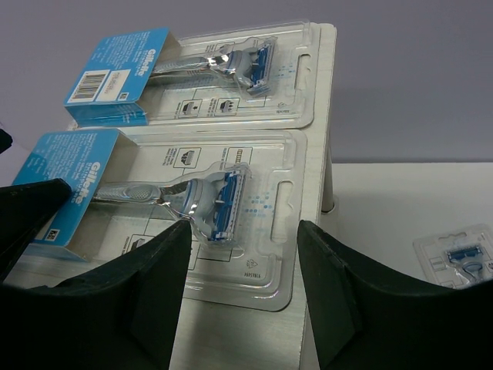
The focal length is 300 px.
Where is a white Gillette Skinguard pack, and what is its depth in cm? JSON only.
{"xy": [249, 79], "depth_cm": 20.2}
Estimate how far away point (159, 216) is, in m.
0.173
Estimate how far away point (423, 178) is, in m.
0.501
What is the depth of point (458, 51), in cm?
33.5
